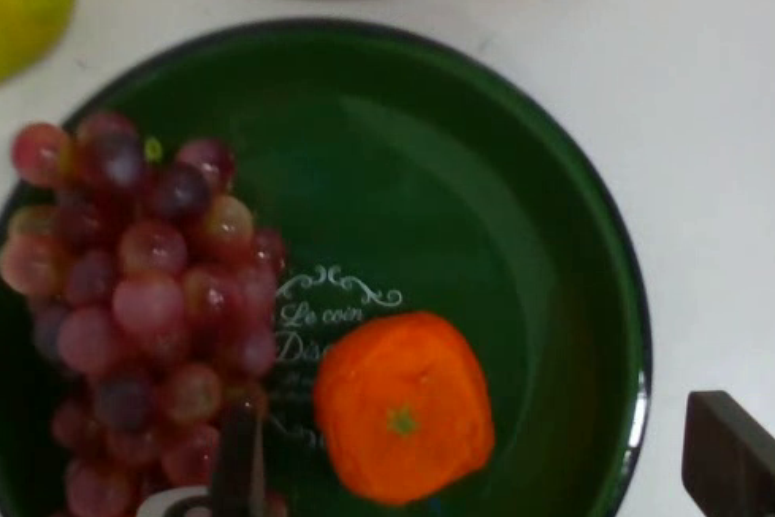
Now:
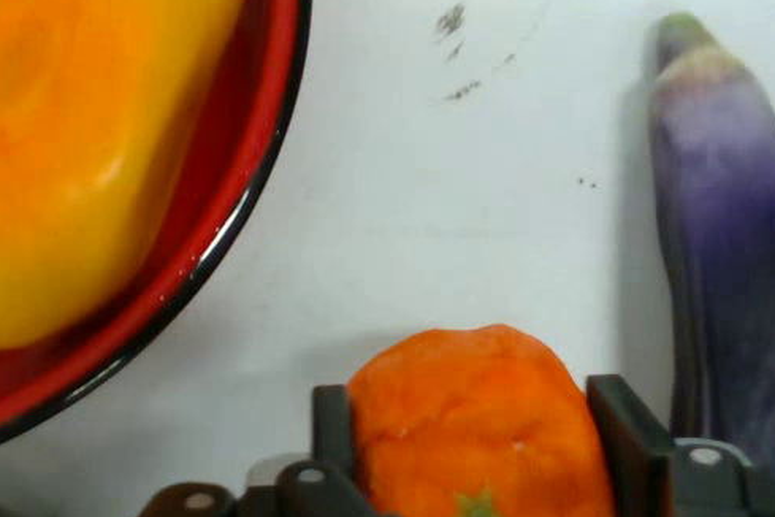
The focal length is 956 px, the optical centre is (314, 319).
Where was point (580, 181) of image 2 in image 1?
out of view
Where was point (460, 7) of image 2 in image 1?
out of view
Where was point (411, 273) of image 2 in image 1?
out of view
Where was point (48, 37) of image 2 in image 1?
out of view
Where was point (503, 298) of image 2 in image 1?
out of view
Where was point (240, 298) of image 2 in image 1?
out of view
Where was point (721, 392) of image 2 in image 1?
out of view
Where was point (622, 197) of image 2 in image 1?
out of view
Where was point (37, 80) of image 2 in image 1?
out of view
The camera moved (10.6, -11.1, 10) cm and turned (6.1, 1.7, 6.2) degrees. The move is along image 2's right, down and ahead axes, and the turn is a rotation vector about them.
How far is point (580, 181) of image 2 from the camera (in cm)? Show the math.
In image 1: out of view, so can't triangulate
Depth ≈ 25.2 cm
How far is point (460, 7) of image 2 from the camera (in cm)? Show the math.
In image 1: out of view, so can't triangulate
Depth ≈ 26.0 cm
